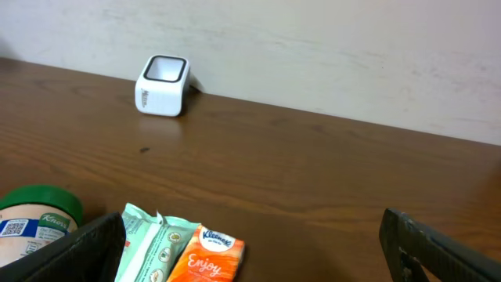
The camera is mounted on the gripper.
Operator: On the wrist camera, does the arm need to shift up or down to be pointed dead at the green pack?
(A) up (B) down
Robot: (B)
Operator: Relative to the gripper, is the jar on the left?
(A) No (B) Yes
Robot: (B)
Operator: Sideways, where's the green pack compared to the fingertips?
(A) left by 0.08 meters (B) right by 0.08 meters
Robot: (A)
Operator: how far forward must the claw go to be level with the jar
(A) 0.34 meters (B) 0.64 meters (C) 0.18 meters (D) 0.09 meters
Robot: (D)
